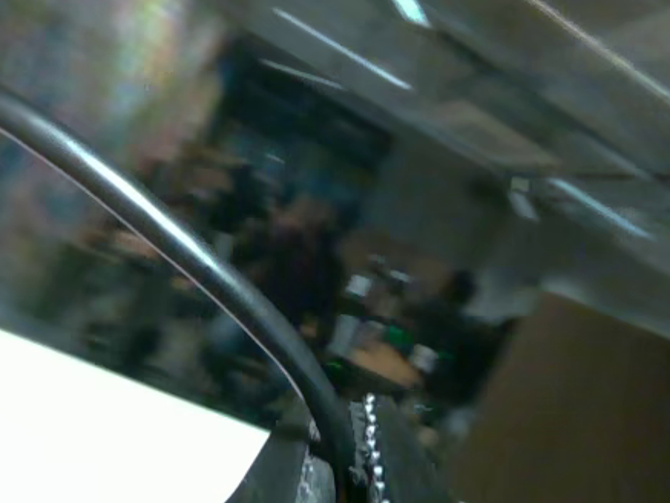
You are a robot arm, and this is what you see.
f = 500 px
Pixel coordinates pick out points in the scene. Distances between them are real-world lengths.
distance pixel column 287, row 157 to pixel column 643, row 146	2.4 m
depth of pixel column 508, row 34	3.0 m
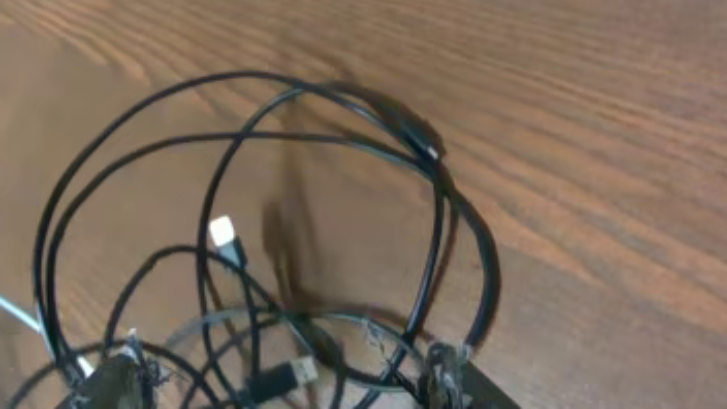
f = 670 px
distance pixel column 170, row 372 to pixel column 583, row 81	0.3 m
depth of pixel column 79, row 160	0.5 m
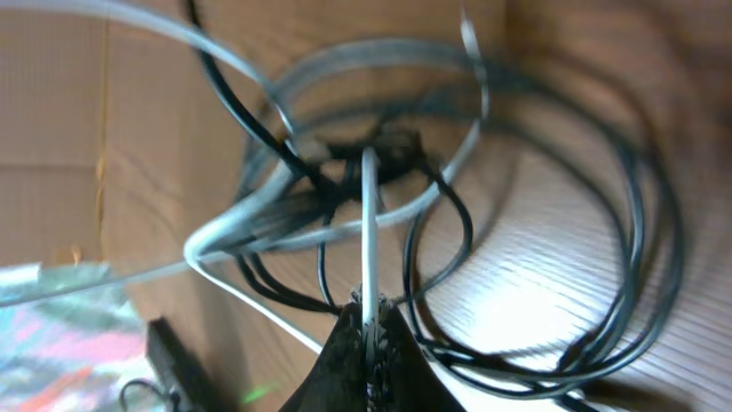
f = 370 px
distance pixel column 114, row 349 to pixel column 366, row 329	1.1 m
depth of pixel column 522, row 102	0.2 m
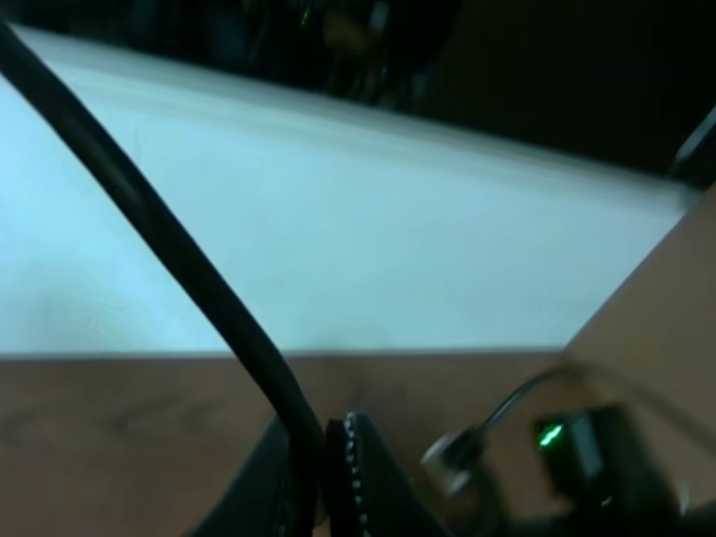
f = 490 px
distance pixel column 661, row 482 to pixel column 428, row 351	0.5 m
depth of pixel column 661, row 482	0.3 m
